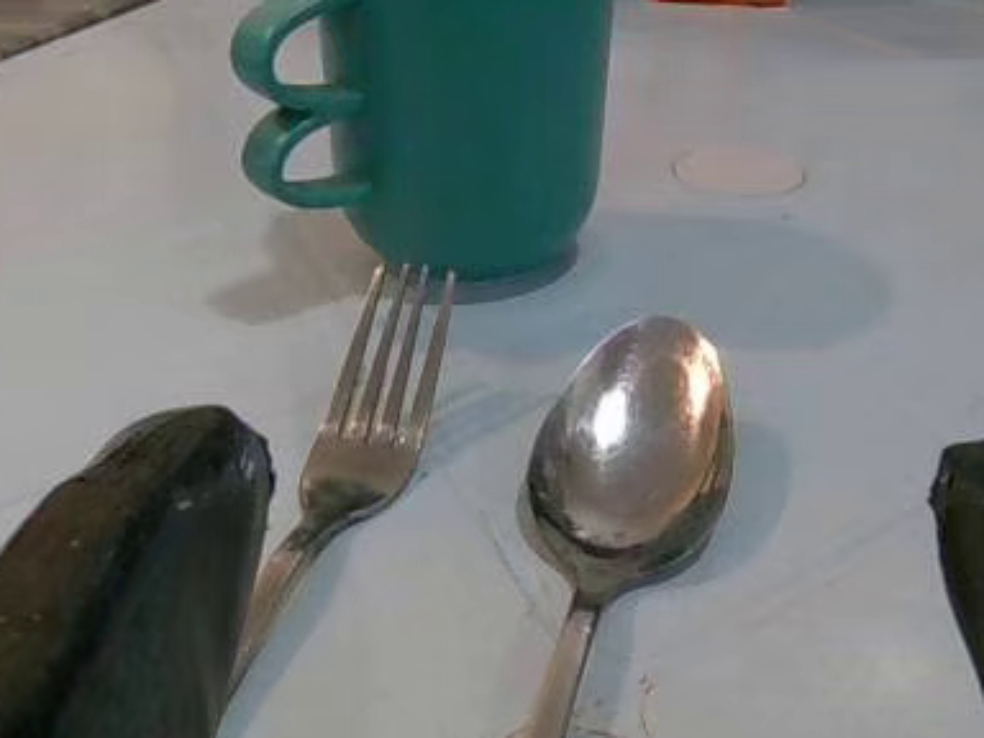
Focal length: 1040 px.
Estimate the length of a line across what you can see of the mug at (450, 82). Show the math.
Actual span: about 9.4 cm
Opposite edges: (235, 63), (602, 96)
Span in pixels = sqrt((602 - 235)^2 + (96 - 63)^2) = 368 px
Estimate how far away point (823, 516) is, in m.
0.210
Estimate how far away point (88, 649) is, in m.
0.064
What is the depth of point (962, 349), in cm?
26.5
